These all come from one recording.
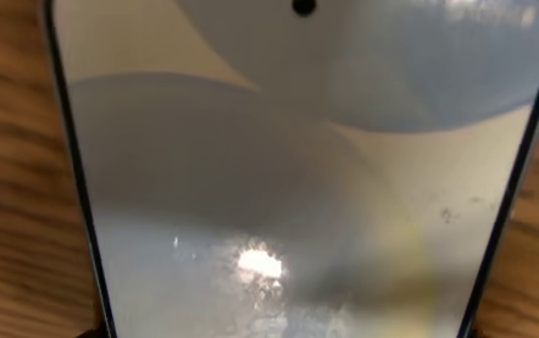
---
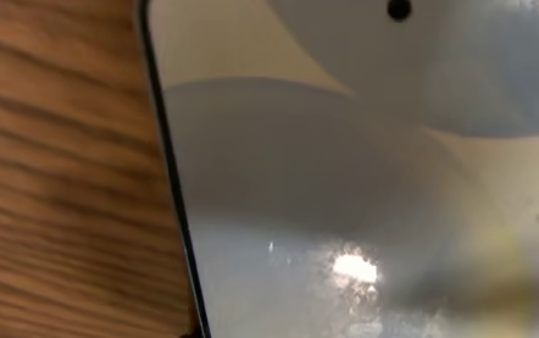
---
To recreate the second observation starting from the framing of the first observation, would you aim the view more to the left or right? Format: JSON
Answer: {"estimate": "left"}
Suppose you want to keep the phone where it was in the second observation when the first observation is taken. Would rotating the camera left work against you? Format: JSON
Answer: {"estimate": "no"}
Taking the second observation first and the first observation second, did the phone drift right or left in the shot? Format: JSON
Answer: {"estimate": "left"}
